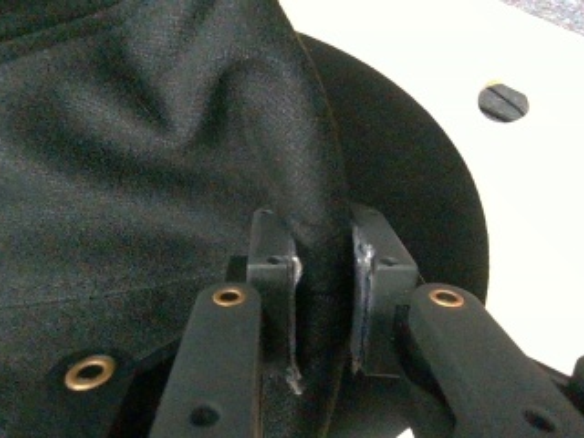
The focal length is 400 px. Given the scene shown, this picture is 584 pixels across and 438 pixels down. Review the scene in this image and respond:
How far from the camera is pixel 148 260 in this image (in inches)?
5.31

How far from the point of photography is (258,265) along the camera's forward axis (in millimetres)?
80

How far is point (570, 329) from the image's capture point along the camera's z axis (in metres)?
0.35

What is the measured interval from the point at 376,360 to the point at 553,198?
1.173 ft

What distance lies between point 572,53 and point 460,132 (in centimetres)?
12.4

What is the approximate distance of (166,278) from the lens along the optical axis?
133 millimetres

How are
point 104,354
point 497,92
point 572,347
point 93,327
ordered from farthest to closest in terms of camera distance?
point 497,92, point 572,347, point 93,327, point 104,354

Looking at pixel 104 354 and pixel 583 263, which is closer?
pixel 104 354

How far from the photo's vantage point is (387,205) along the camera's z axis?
151mm

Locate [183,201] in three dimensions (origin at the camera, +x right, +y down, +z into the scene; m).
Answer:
(-0.038, -0.006, 0.138)

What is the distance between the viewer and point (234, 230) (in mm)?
133

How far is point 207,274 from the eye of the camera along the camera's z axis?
133 mm

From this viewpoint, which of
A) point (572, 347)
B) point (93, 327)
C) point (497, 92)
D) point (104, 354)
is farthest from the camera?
point (497, 92)

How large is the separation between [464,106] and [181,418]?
41.5cm

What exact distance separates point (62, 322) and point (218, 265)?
56mm

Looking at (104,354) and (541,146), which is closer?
(104,354)

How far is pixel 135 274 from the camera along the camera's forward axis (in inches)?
5.26

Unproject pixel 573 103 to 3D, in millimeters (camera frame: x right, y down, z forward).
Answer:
(260, -107, 376)

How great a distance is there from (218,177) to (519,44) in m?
0.39

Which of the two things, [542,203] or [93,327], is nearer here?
[93,327]

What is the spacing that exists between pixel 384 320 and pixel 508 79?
39.8cm

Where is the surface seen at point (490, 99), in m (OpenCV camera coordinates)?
(0.193, -0.117, 0.394)

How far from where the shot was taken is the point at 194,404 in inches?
2.00
